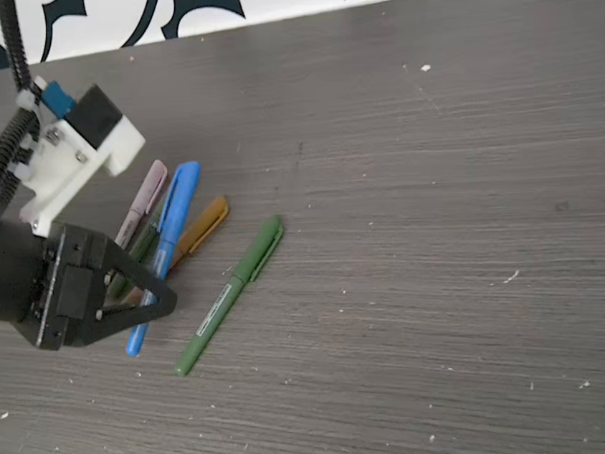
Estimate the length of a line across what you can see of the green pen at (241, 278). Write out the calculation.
Real span: about 13.7 cm
Edge pixels: (178, 373), (281, 219)
Span in pixels = sqrt((281 - 178)^2 + (373 - 219)^2) = 185 px
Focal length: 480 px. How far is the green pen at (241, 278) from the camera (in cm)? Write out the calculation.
Distance = focal length * real span / span in pixels = 480 * 13.7 / 185 = 35.5 cm
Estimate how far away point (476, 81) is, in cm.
40.6
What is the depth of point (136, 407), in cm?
35.2
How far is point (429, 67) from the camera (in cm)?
43.2
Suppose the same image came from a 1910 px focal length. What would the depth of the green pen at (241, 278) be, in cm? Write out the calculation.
Distance = focal length * real span / span in pixels = 1910 * 13.7 / 185 = 141.4 cm
